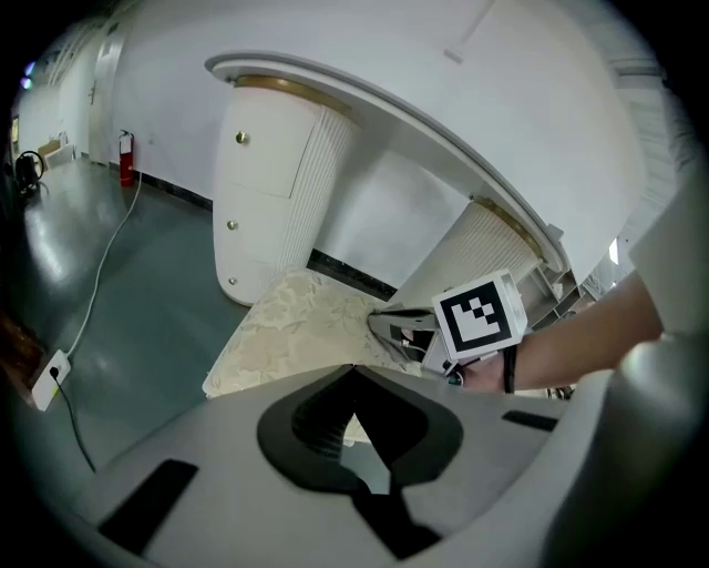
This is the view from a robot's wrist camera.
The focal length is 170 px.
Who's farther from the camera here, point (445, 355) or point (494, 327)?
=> point (445, 355)
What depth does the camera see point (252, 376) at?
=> ~0.15 m
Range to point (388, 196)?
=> ~0.75 m
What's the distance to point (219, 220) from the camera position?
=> ~0.39 m
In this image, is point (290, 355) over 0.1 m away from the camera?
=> yes
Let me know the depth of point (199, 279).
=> ~0.58 m
